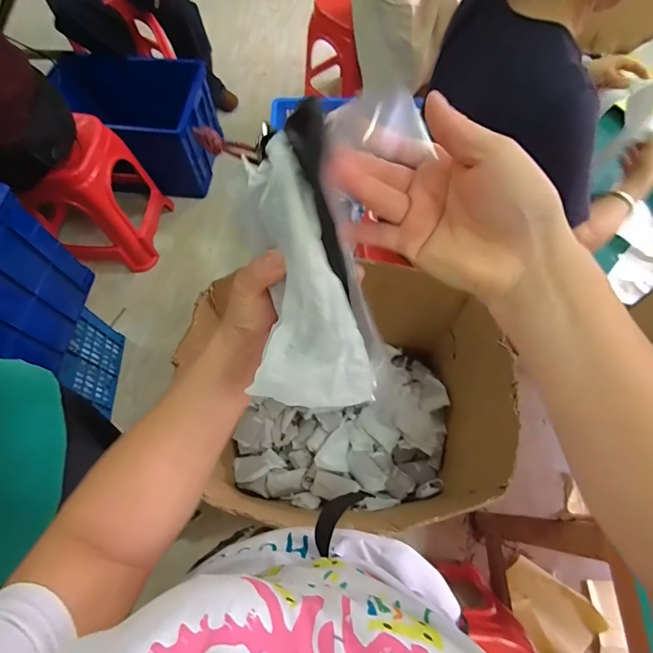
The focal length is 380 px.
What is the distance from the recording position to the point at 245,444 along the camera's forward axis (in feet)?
3.990

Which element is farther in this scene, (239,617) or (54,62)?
(54,62)

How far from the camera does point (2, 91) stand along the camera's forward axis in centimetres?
101.0

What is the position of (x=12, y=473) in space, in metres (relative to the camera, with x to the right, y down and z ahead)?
(-0.373, 0.175, 0.456)

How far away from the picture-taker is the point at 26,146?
1118 mm

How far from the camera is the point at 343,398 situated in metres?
0.236

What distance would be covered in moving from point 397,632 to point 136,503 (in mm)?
201

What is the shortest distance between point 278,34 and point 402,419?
2.169 meters

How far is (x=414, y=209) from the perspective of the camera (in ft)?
0.782

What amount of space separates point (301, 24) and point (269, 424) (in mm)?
2197

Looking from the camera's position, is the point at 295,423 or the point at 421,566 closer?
the point at 421,566

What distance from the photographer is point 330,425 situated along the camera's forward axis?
1166 mm

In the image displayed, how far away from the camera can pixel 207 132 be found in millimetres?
252

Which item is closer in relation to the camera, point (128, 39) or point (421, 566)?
point (421, 566)

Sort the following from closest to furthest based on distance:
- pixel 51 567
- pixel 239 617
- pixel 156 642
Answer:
1. pixel 156 642
2. pixel 239 617
3. pixel 51 567

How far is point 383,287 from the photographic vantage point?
124.8 centimetres

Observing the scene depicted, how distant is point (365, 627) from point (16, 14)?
2.645 meters

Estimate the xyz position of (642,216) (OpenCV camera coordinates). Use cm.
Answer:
(66.3, -23.0, 80.5)

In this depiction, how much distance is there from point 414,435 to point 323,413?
27.8cm

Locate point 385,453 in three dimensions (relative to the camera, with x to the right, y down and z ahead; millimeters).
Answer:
(174, 376, 1136)

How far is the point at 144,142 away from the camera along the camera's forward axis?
4.968 feet

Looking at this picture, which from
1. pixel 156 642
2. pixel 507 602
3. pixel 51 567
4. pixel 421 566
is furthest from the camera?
pixel 507 602

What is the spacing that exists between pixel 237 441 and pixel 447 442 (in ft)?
2.109
